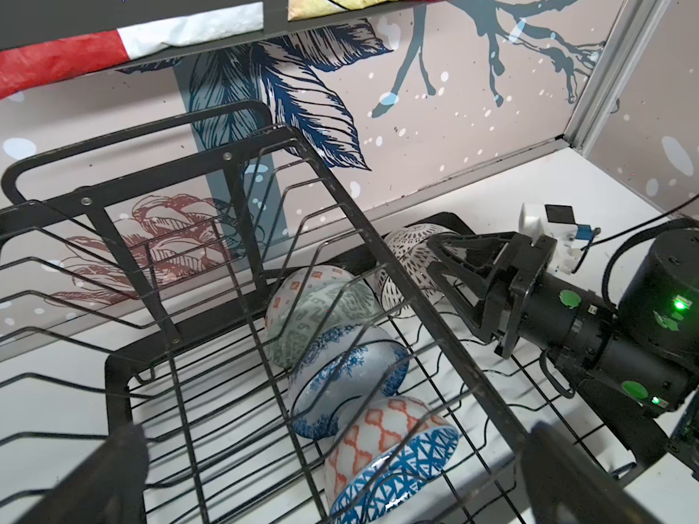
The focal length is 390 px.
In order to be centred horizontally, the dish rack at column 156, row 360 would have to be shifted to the right.
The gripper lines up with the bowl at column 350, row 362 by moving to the right.
